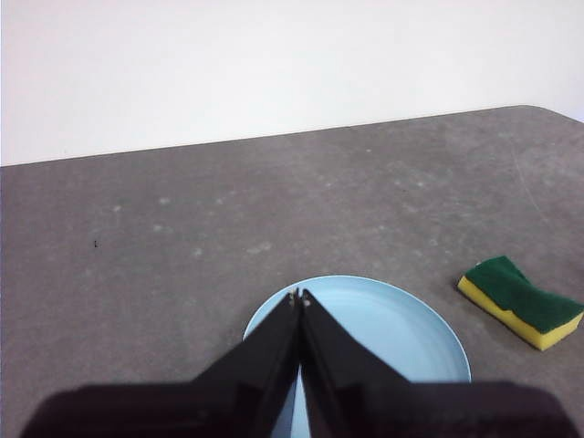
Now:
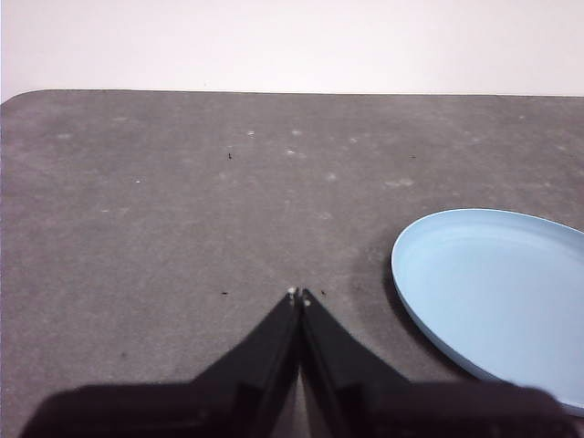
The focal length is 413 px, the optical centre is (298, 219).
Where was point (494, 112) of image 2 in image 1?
[345, 148]
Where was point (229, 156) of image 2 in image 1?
[95, 244]
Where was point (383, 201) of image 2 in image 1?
[244, 273]
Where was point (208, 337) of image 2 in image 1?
out of view
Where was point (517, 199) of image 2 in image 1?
[356, 248]
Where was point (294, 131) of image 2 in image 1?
[162, 200]
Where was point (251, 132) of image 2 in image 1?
[117, 208]
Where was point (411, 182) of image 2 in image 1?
[270, 245]
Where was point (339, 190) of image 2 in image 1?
[204, 267]
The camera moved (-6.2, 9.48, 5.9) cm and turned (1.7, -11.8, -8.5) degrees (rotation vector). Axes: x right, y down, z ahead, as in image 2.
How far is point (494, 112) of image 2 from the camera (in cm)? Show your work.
Same point in image 1: (345, 148)
Lens distortion: small
With the camera's turn undone = (345, 148) rotated by (-1.7, 11.8, 8.5) degrees = (444, 172)
Disparity in y = 172 - 112 = 60 px
Pixels from centre = 172 - 219 = -47 px
Depth = (focal length * move down - pixels from centre * move ahead) / disparity = (413 * 9.48 - (-47) * 5.9) / 60 = (3915.24 - (-277.3)) / 60 = 4192.54 / 60 = 69.9 cm
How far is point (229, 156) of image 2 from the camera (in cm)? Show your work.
Same point in image 1: (95, 244)
Lens distortion: small
With the camera's turn undone = (95, 244) rotated by (-1.7, 11.8, 8.5) degrees = (190, 232)
Disparity in y = 232 - 156 = 76 px
Pixels from centre = 232 - 219 = 13 px
Depth = (focal length * move down - pixels from centre * move ahead) / disparity = (413 * 9.48 - 13 * 5.9) / 76 = (3915.24 - 76.7) / 76 = 3838.54 / 76 = 50.5 cm
